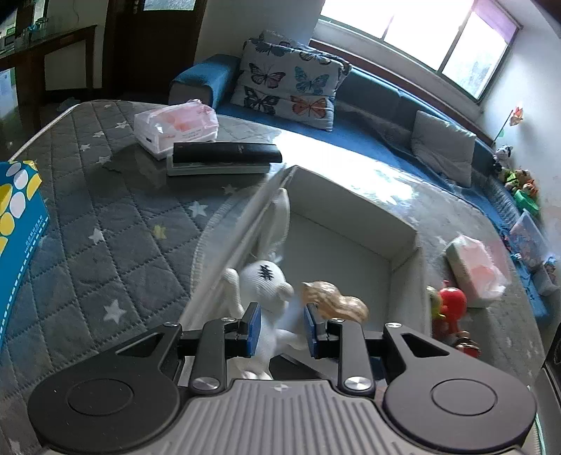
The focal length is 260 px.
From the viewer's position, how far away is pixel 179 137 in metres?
0.340

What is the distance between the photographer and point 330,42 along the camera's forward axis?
172.3cm

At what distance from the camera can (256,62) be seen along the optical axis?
4.013 feet

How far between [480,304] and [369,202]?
0.897 ft

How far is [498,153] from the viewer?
167.3 cm

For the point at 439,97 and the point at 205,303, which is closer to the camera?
the point at 205,303

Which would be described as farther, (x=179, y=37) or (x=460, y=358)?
(x=179, y=37)

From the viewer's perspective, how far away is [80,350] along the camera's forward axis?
0.169 metres

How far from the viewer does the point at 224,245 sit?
0.673ft

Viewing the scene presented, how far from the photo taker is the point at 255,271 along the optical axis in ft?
0.725

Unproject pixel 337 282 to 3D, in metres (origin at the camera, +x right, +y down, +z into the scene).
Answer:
(0.064, 0.041, 0.300)

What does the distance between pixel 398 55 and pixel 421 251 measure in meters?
2.475

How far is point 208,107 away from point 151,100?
5.596 ft

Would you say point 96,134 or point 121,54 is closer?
point 96,134

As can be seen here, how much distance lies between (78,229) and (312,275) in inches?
11.22

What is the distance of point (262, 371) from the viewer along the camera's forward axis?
0.583ft

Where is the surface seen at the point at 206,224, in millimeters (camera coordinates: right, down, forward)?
(-89, -26, 300)

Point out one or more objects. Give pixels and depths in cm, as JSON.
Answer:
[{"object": "flat book", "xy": [224, 158], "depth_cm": 34.7}, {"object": "grey star-quilted cover", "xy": [105, 196], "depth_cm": 28.0}, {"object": "white box", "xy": [351, 207], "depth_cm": 32.3}]
